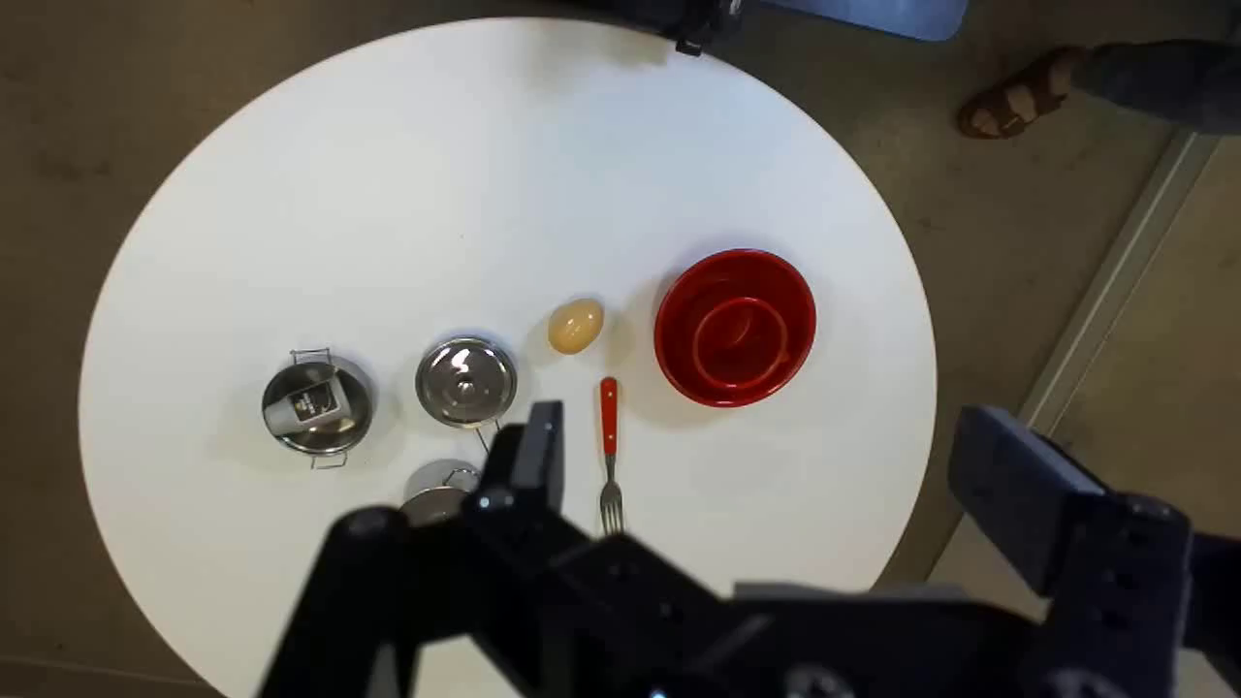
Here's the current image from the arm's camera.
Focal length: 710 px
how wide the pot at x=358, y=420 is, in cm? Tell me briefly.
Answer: The real width of the pot at x=358, y=420 is roughly 10.0 cm.
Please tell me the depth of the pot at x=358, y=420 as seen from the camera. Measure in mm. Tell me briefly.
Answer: The range from the camera to the pot at x=358, y=420 is 693 mm.
